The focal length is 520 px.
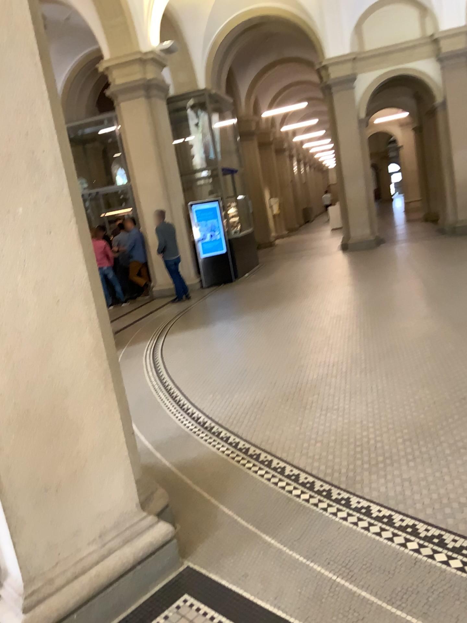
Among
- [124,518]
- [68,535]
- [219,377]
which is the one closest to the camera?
[68,535]

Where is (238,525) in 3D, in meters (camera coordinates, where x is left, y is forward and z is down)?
(-0.02, 2.47, 1.03)

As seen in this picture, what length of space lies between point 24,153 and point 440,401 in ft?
9.51

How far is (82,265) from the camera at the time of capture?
6.72 feet

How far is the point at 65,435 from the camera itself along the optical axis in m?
1.99

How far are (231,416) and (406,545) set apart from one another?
1849mm

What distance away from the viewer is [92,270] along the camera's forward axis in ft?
7.00

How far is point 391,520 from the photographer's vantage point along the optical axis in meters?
2.31

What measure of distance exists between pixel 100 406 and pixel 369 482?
1.43 m

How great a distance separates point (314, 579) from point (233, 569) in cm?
34

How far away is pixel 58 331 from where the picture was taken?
1969 mm

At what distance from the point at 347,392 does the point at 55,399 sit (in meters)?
2.49

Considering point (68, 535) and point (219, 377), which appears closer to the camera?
point (68, 535)

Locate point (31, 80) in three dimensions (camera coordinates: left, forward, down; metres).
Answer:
(0.74, 1.90, -0.84)

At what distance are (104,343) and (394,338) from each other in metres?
3.43

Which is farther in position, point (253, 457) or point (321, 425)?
point (321, 425)

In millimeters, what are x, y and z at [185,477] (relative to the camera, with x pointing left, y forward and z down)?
(291, 3049, 982)

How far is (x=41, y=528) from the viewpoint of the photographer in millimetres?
1925

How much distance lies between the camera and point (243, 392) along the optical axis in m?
4.30

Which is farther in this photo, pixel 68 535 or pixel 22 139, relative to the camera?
pixel 68 535

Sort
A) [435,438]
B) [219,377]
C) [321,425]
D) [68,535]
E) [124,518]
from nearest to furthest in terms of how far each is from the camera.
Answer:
[68,535] < [124,518] < [435,438] < [321,425] < [219,377]

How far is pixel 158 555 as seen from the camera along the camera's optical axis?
222 cm

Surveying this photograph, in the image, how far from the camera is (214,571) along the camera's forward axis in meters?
2.18
